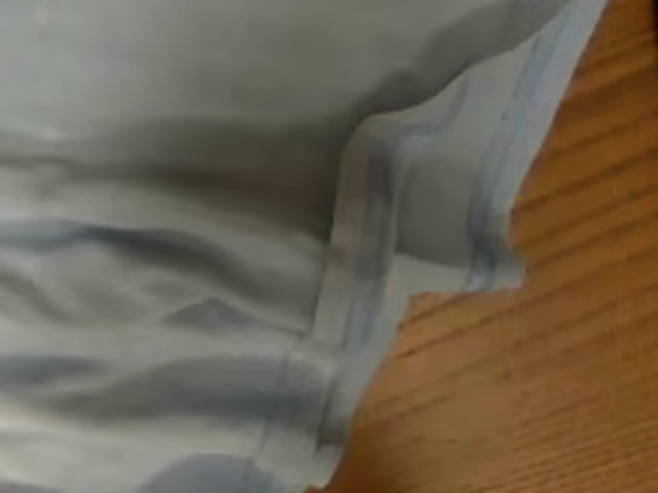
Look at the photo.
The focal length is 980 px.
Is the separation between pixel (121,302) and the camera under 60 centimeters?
yes

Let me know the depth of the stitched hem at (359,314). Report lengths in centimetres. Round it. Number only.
32

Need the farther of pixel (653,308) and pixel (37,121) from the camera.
pixel (653,308)

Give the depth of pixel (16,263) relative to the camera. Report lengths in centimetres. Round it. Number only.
30

